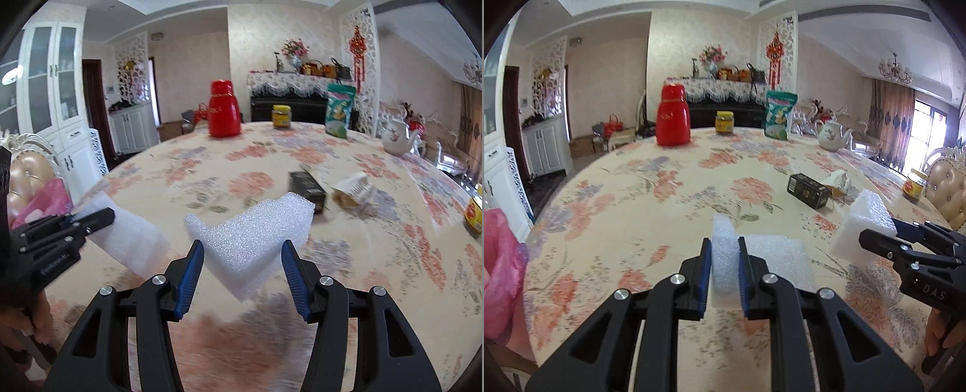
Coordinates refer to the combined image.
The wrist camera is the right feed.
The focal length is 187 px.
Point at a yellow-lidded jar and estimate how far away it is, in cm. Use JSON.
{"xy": [724, 122], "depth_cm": 80.7}
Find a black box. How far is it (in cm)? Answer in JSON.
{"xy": [808, 191], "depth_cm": 33.4}
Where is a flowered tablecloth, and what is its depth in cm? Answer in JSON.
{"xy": [665, 211], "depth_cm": 30.0}
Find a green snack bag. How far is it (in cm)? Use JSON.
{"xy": [779, 116], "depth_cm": 78.9}
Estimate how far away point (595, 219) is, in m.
0.26
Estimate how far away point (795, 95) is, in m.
0.73
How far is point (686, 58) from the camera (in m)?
2.10
